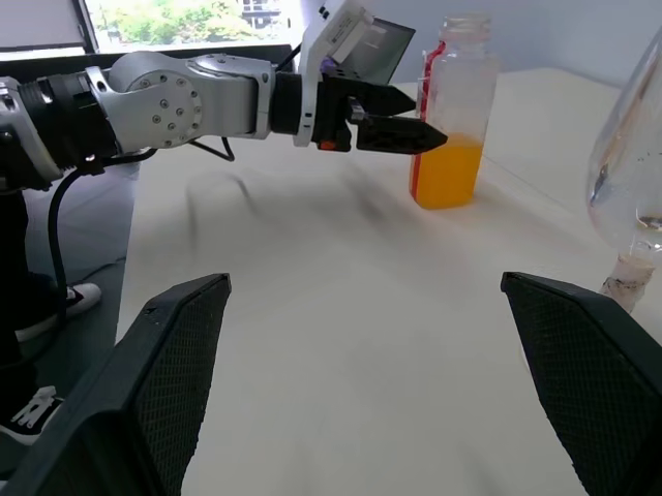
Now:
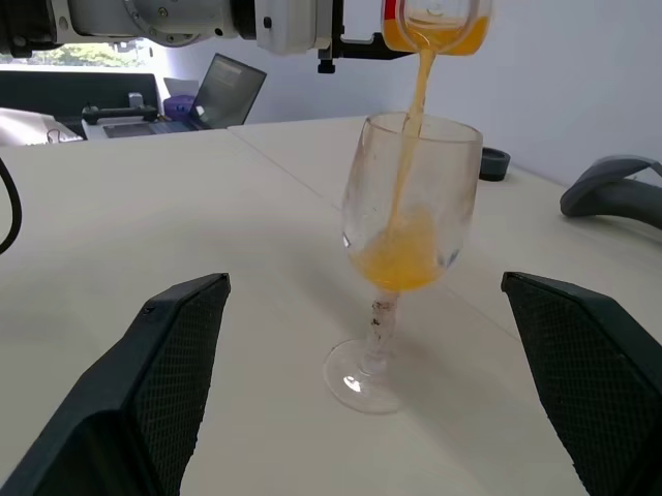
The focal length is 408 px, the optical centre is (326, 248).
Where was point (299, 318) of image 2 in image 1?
[463, 290]
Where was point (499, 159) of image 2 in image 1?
out of view
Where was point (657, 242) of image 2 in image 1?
out of view
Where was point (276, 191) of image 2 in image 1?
hidden
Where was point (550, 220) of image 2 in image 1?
out of view
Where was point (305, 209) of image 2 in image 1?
hidden
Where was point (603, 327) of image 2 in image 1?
on the gripper
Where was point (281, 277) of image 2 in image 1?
[439, 244]
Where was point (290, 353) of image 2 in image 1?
[455, 327]
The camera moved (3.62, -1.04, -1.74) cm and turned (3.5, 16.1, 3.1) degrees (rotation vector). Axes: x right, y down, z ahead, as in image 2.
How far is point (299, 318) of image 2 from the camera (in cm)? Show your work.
Match in image 1: (463, 290)
Lens distortion: small
Corrected for the turn = (463, 290) rotated by (-3.5, -16.1, -3.1) degrees = (347, 309)
Disparity in x = 347 − 299 = 48 px
Pixels from centre = 347 − 326 = 21 px
Depth = (focal length × move right − pixels from centre × move ahead) ÷ disparity = (408 × 3.62 − 21 × (-1.74)) ÷ 48 = (1476.96 − (-36.54)) ÷ 48 = 1513.5 ÷ 48 = 31.5 cm
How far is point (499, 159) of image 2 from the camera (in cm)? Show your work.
Match in image 1: out of view, so can't triangulate
Depth by eye ≈ 56.7 cm
